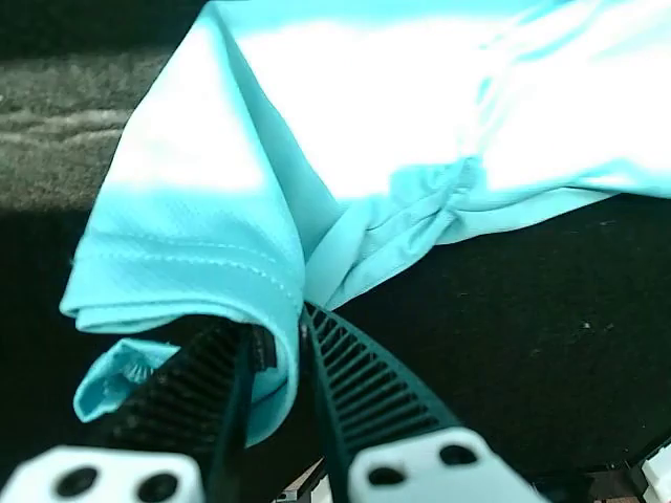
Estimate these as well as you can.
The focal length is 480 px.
how far away is the surface at x=499, y=63 from the camera in this shot
[millimeters]
About 178 millimetres.
Tell me the distance from the camera to the surface at x=534, y=158. [millimeters]
About 184 millimetres.
Where along the depth axis is the surface at x=268, y=468, counting from the camera? [millimeters]
About 280 millimetres.
depth of the surface at x=536, y=152
[millimeters]
About 184 millimetres.
For this image, determine the depth of the surface at x=288, y=158. [millimeters]
About 188 millimetres.
Say which is nearer to the lens: the surface at x=440, y=434 or the surface at x=410, y=118.
The surface at x=440, y=434.
